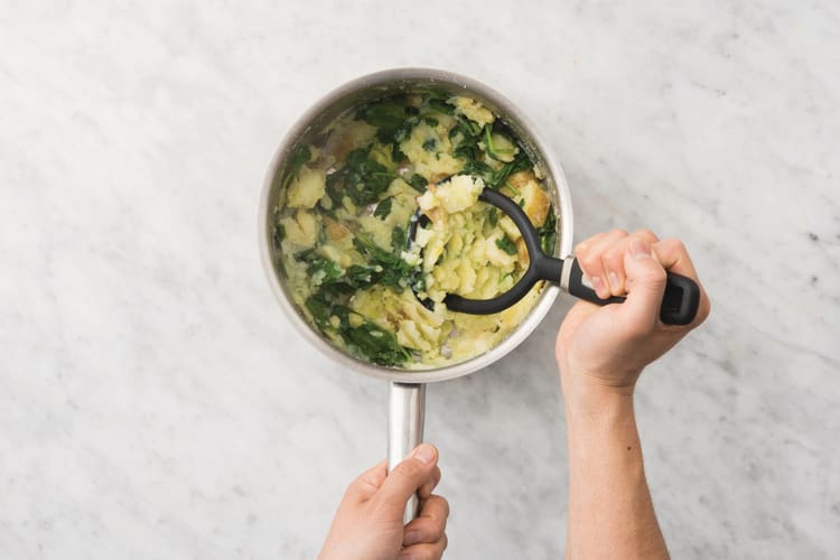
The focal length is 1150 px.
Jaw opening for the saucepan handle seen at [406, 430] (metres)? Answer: 0.023 metres
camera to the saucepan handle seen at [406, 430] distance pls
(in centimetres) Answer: 76.0 centimetres
